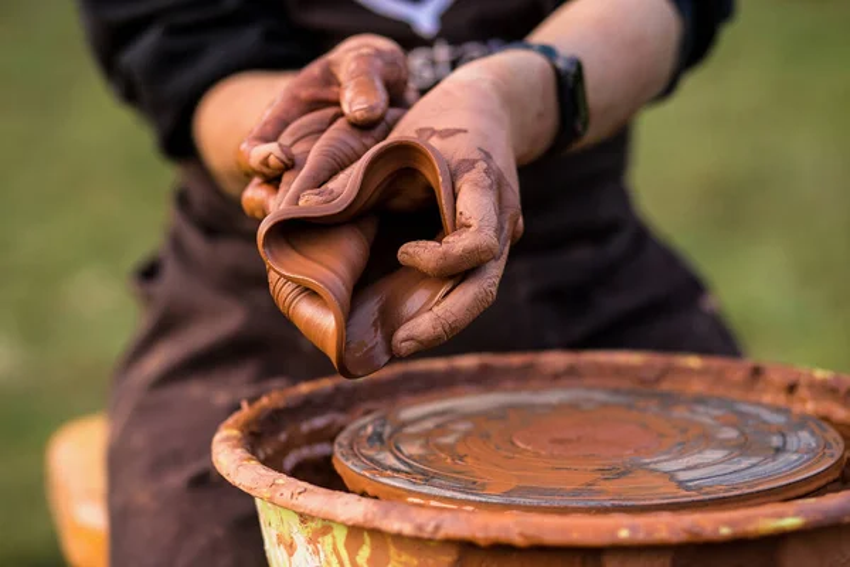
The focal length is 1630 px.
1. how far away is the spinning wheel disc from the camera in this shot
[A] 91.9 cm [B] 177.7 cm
[A]
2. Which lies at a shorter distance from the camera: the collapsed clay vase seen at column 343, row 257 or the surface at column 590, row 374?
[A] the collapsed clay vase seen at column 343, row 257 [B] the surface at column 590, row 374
[A]
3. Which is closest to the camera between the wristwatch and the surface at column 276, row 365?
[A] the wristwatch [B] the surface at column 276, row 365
[A]
